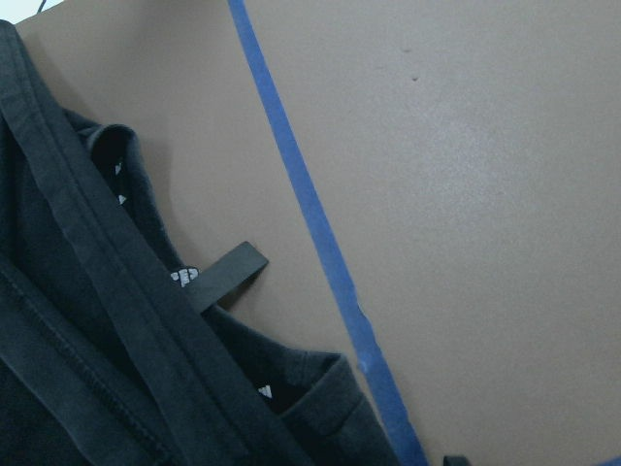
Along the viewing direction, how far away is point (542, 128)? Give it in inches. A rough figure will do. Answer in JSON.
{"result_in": 8}
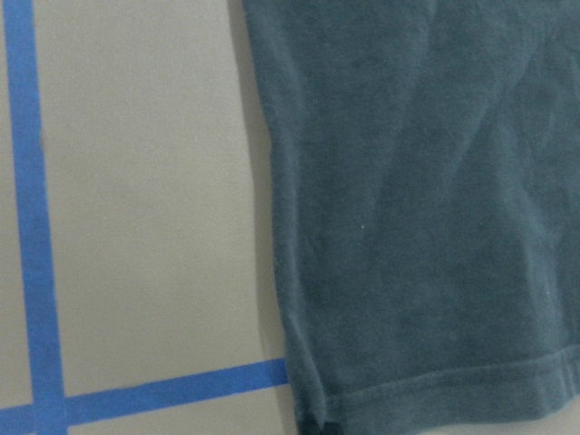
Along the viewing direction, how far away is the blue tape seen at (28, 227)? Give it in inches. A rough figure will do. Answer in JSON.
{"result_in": 6}
